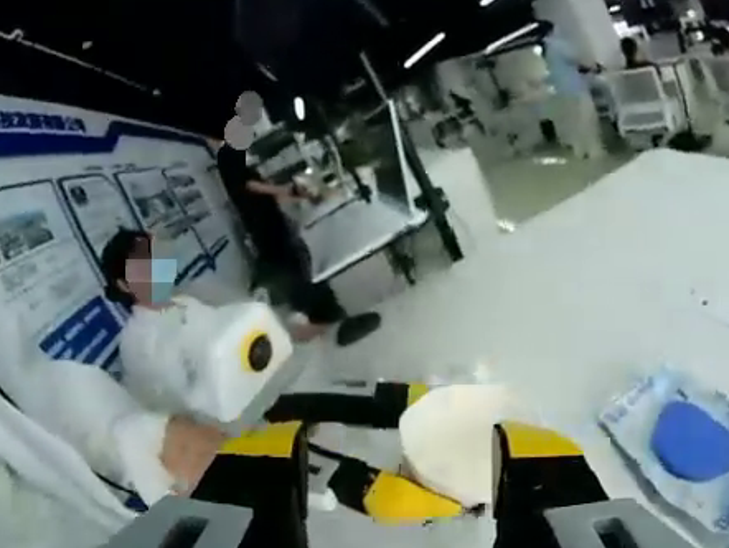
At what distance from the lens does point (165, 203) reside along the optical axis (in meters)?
3.083

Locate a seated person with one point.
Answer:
[167, 337]

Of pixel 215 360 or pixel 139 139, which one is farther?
pixel 139 139

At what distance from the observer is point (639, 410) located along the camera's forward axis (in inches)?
10.16

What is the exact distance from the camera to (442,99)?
4848 mm

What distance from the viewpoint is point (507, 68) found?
4.184 metres

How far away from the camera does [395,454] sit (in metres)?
0.398

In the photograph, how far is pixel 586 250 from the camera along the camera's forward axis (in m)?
0.564

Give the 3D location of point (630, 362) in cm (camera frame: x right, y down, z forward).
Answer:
(31.7, 10.9, 32.1)

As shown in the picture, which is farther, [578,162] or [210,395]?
[578,162]

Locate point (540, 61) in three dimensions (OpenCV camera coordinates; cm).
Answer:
(246.4, -306.2, 387.1)

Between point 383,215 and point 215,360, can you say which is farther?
point 383,215

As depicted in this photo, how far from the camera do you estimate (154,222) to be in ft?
8.986

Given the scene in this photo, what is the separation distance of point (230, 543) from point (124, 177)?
10.714ft

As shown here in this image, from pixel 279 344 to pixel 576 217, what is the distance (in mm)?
734

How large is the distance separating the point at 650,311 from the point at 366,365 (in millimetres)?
470

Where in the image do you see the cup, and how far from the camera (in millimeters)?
[459, 436], 157 millimeters

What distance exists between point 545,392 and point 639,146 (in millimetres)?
3163

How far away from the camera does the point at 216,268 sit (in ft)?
12.305
